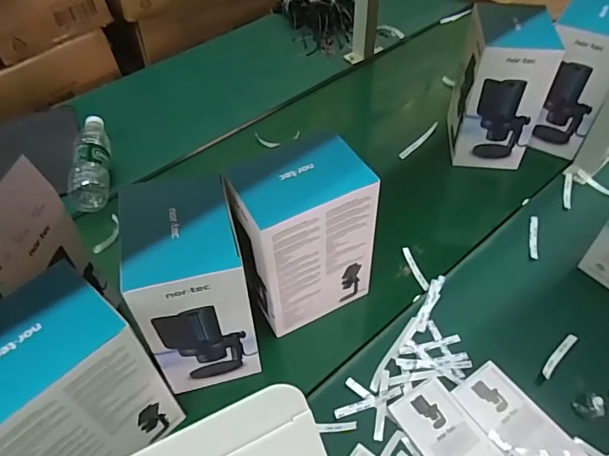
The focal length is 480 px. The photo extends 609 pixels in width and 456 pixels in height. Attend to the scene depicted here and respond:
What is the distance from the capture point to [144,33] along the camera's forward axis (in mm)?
1161

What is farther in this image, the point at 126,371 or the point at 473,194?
the point at 473,194

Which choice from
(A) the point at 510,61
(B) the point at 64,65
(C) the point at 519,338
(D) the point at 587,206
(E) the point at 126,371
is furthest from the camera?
(B) the point at 64,65

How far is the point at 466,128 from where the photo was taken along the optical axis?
827 millimetres

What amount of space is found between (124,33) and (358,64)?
555 mm

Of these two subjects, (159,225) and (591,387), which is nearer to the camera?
(591,387)

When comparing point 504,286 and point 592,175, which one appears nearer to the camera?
point 504,286

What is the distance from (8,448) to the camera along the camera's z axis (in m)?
0.39

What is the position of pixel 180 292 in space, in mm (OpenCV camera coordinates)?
(-121, 63, 468)

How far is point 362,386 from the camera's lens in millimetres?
605

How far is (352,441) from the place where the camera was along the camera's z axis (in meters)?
0.57

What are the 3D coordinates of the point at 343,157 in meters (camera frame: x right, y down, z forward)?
(0.046, -0.081, 0.556)

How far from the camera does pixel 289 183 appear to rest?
21.22 inches

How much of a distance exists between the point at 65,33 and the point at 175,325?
846mm

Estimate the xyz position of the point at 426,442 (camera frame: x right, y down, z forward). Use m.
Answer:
(0.143, 0.251, 0.560)

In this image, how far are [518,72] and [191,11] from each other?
81.2 cm

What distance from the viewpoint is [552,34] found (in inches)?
28.66

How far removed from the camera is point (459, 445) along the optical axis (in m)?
0.56

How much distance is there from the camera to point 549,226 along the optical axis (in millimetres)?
771

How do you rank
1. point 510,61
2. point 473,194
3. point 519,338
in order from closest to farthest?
point 519,338 < point 510,61 < point 473,194

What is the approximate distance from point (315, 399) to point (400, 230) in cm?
45.0

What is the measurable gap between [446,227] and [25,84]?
95.8 cm

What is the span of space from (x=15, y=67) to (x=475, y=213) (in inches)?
39.45
